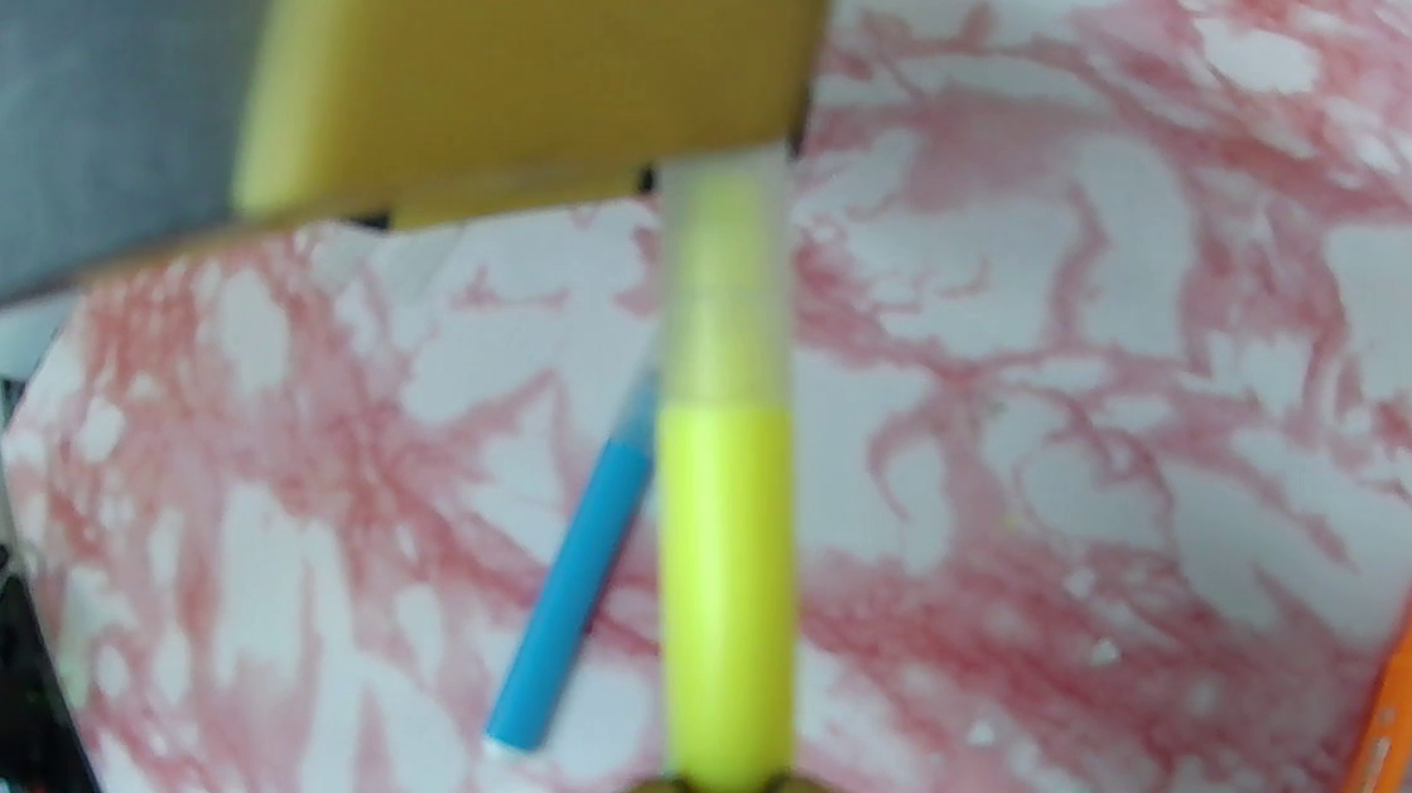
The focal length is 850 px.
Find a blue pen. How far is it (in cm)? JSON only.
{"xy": [620, 477], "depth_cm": 23.5}
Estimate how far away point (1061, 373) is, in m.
0.219
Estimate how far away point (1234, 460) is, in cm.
19.5
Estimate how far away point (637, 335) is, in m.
0.264
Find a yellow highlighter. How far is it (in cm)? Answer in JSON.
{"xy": [727, 252], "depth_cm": 8.8}
